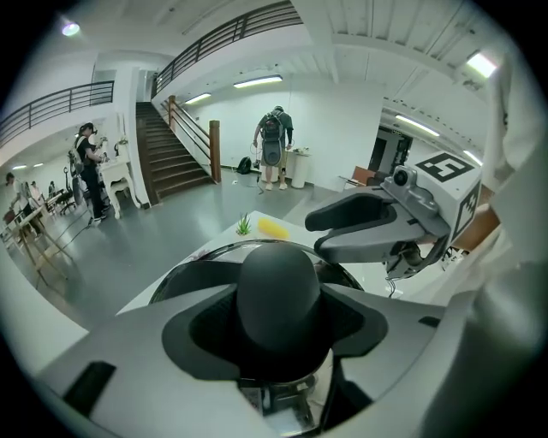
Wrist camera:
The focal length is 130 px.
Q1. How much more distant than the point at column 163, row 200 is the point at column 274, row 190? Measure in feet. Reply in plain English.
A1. The point at column 274, row 190 is 2.6 feet farther back.

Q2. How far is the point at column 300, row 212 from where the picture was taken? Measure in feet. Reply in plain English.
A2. The point at column 300, row 212 sits about 6.9 feet away.

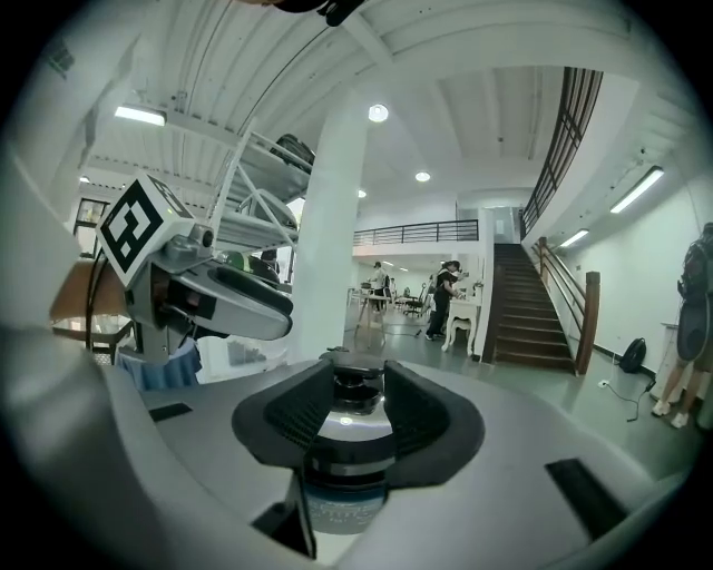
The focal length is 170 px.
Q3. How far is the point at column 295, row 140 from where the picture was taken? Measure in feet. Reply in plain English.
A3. The point at column 295, row 140 sits about 3.0 feet away.

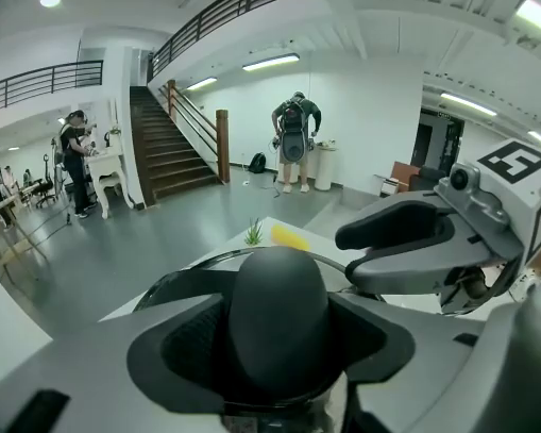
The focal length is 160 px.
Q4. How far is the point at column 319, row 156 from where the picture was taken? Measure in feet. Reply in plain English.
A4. The point at column 319, row 156 sits about 8.5 feet away.

